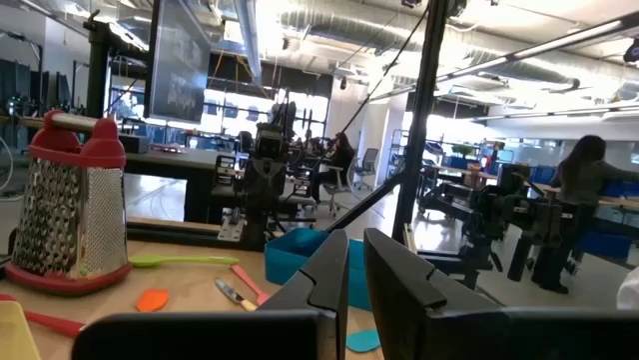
Q1. From this vantage point, how far off is the surface at column 442, row 127?
A1. About 16.5 feet.

Q2. What's the length of the vector from the surface at column 250, row 23 to the surface at column 184, row 164?
A2. About 11.2 feet.

Q3. I'm trying to tell which is farther from the camera, the surface at column 250, row 23 or the surface at column 554, row 225.
A3. The surface at column 250, row 23.

